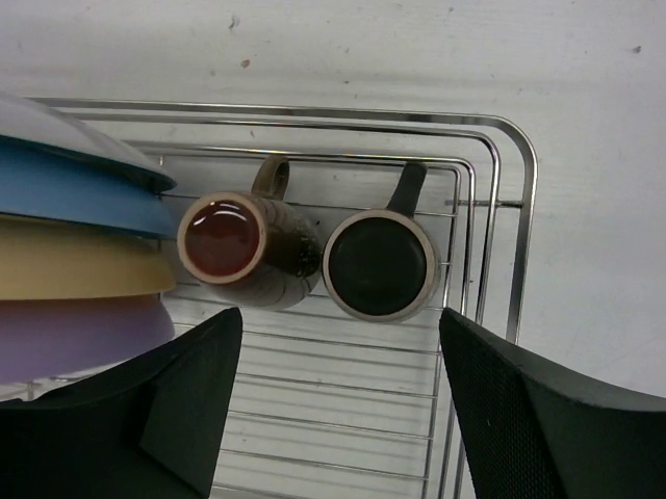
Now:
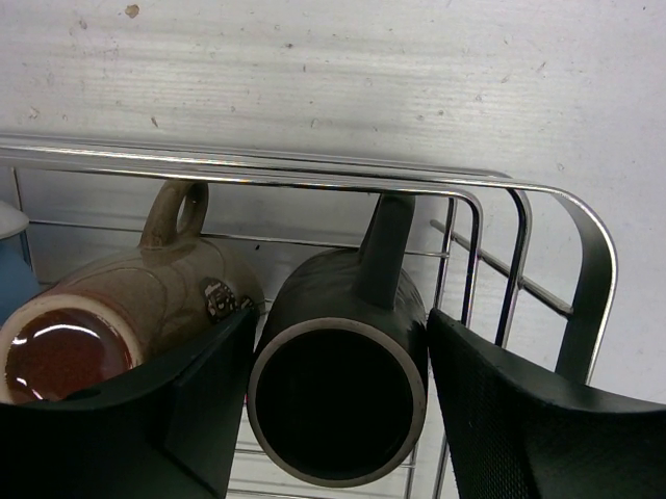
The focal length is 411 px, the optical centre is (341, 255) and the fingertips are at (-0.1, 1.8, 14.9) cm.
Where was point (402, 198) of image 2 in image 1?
[418, 163]
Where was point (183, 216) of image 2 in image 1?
[273, 184]
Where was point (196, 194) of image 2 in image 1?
[282, 171]
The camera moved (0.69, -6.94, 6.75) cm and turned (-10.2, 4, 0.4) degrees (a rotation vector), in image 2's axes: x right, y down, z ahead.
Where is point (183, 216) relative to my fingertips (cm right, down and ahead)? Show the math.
Same point in image 1: (273, 184)
Lens distortion: small
Corrected for the turn = (273, 184) rotated by (10.2, -4, -0.4) degrees = (238, 104)
Parallax in y = 104 - 216 = -112 px
Pixels from centre = 104 - 255 = -151 px
Depth = (focal length * move down - pixels from centre * move ahead) / parallax = (411 * (-6.94) - (-151) * 6.75) / (-112) = (-2852.34 - (-1019.25)) / (-112) = -1833.09 / (-112) = 16.4 cm
Right of the camera = (x - centre x) * depth / focal length = (183 - 341) * 16.4 / 411 = -6.3 cm
Down from the camera = (y - centre y) * depth / focal length = (216 - 255) * 16.4 / 411 = -1.6 cm
Offset = (right, down, depth) - fingertips = (-6.3, -1.6, 16.4) - (-0.1, 1.8, 14.9) = (-6.2, -3.4, 1.5) cm
Between the fingers? no
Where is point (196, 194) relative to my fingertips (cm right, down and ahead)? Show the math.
Same point in image 1: (282, 171)
Lens distortion: small
Corrected for the turn = (282, 171) rotated by (10.2, -4, -0.4) degrees = (247, 90)
Parallax in y = 90 - 194 = -104 px
Pixels from centre = 90 - 255 = -165 px
Depth = (focal length * move down - pixels from centre * move ahead) / parallax = (411 * (-6.94) - (-165) * 6.75) / (-104) = (-2852.34 - (-1113.75)) / (-104) = -1738.59 / (-104) = 16.7 cm
Right of the camera = (x - centre x) * depth / focal length = (196 - 341) * 16.7 / 411 = -5.9 cm
Down from the camera = (y - centre y) * depth / focal length = (194 - 255) * 16.7 / 411 = -2.5 cm
Offset = (right, down, depth) - fingertips = (-5.9, -2.5, 16.7) - (-0.1, 1.8, 14.9) = (-5.8, -4.3, 1.8) cm
Between the fingers? no
